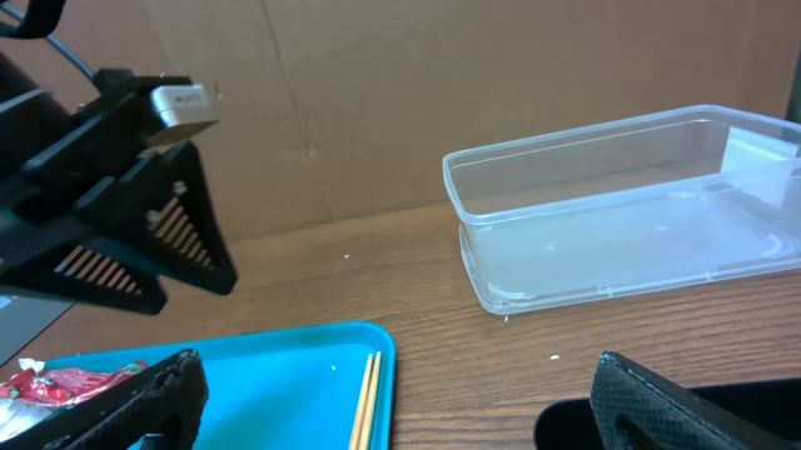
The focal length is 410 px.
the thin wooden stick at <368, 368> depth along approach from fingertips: 7.4 in
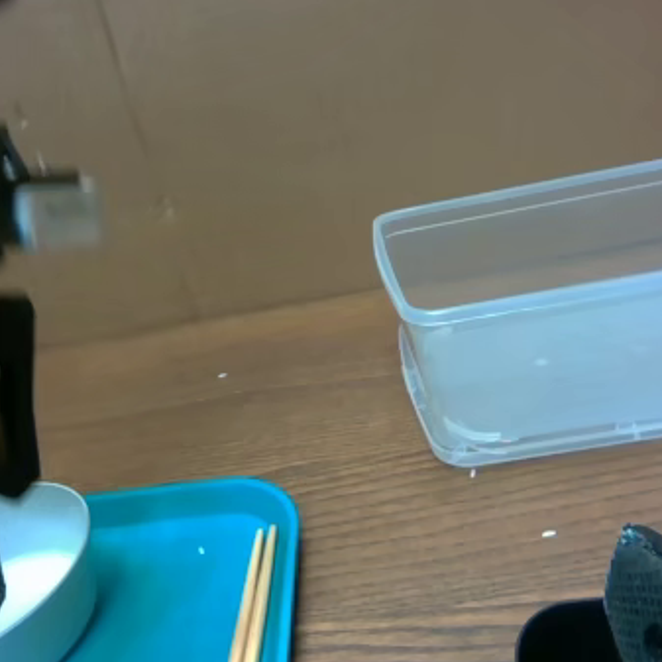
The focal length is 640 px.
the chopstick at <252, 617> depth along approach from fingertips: 5.7 in
